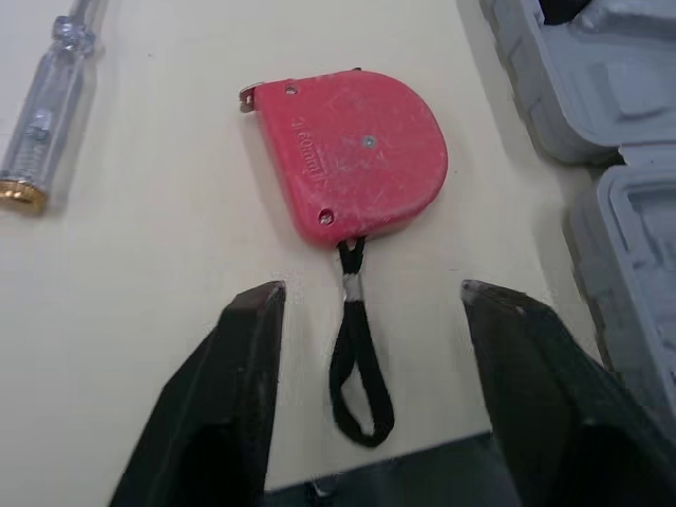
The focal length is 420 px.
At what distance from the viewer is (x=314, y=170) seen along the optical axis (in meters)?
0.126

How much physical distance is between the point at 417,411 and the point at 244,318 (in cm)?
6.9

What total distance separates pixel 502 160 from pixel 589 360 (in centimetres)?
11.2

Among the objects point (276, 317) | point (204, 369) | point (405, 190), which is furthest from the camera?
point (405, 190)

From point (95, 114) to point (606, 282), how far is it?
7.05 inches

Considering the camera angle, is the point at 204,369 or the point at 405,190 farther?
the point at 405,190

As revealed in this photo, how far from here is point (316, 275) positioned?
0.132m

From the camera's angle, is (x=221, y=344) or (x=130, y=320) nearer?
(x=221, y=344)

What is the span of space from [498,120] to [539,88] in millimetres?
20

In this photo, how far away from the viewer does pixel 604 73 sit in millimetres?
172

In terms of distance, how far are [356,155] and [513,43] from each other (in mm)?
86

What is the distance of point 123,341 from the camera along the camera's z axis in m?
0.119

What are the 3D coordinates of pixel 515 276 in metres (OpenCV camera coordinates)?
(0.061, 0.007, 0.146)

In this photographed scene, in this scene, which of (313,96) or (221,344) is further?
(313,96)

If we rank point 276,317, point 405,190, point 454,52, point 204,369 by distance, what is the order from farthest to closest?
point 454,52, point 405,190, point 276,317, point 204,369

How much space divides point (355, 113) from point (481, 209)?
2.28 inches

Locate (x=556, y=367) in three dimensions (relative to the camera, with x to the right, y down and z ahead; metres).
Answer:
(0.034, 0.017, 0.065)

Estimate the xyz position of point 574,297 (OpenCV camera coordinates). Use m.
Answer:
(0.082, 0.014, 0.145)

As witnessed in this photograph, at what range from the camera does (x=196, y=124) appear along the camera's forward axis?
14.4cm

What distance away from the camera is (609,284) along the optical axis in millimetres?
131

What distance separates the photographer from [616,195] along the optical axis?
135mm

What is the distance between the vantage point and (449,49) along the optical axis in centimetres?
17.5

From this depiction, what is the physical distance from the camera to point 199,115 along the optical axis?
14.5cm
